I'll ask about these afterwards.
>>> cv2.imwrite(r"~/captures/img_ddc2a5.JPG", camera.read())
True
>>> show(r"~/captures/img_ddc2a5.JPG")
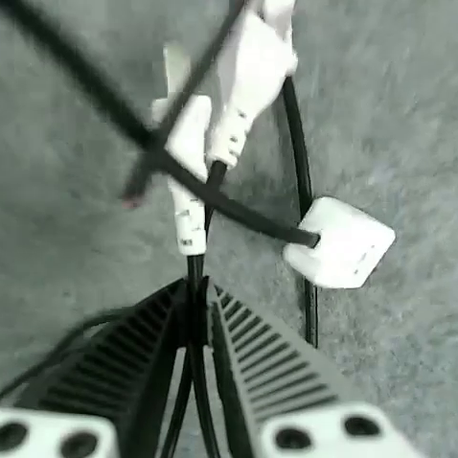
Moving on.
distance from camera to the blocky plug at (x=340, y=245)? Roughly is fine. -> around 0.16 m
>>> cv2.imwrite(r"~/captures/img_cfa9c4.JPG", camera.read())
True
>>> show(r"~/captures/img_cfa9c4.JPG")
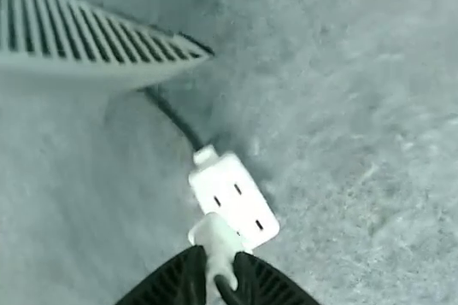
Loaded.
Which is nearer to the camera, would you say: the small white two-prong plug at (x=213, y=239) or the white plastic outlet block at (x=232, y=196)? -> the small white two-prong plug
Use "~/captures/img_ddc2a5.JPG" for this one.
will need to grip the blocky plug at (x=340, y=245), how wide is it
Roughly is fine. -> around 0.03 m
